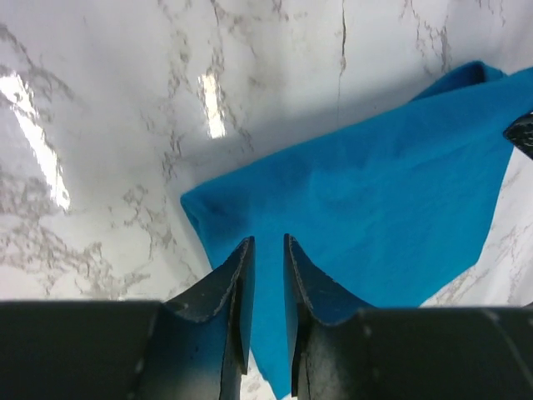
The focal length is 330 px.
Figure out whether the blue cloth at column 387, row 197 lies left or right of the hand.
=> Right.
What is the remaining forward travel for the fingers to reach the blue cloth at column 387, row 197?
=> Approx. 65 mm.
